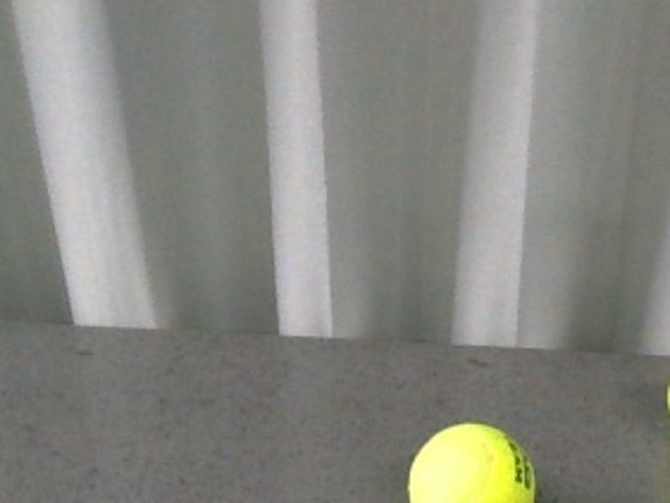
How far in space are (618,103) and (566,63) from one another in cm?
5.1

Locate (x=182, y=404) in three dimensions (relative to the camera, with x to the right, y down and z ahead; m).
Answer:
(-0.100, 0.101, 0.628)

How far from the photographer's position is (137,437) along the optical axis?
0.591 m

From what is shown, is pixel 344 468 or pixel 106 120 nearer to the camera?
pixel 344 468

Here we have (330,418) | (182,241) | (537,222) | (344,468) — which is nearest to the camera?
(344,468)

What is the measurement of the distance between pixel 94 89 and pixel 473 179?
0.256m

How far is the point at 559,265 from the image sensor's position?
2.226 feet

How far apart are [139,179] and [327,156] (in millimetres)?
136

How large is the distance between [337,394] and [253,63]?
22.5 cm

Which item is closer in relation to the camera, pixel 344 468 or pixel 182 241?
pixel 344 468

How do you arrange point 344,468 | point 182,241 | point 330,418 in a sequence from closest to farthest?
point 344,468 → point 330,418 → point 182,241

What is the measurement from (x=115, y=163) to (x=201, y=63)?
9.0 cm

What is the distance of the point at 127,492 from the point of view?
0.542m

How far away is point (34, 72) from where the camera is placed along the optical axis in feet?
2.171

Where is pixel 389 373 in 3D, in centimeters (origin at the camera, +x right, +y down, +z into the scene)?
(3.9, 8.6, 66.6)

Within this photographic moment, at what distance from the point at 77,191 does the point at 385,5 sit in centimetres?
24.8

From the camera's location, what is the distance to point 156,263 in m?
0.718

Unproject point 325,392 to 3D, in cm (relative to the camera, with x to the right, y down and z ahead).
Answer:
(-0.6, 9.5, 64.2)

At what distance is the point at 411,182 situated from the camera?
67.9cm

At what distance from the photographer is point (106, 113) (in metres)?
0.662

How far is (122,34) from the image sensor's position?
64.4 cm

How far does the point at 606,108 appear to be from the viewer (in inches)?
25.05
